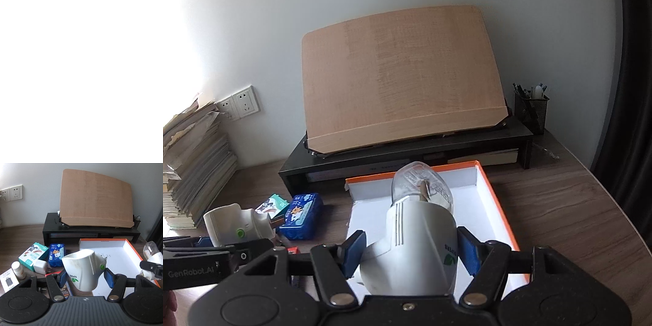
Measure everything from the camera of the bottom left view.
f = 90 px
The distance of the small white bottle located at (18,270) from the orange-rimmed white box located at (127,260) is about 40.8 cm.
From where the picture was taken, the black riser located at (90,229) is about 37.5 cm away.
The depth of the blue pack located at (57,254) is 30.8 cm.
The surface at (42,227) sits 49.1 cm from the camera.
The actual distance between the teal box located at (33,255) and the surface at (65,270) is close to 21.9 cm.
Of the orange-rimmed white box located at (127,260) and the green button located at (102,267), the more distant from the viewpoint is the orange-rimmed white box.
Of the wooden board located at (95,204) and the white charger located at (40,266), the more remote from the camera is the wooden board.
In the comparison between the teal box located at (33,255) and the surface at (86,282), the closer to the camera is the surface at (86,282).
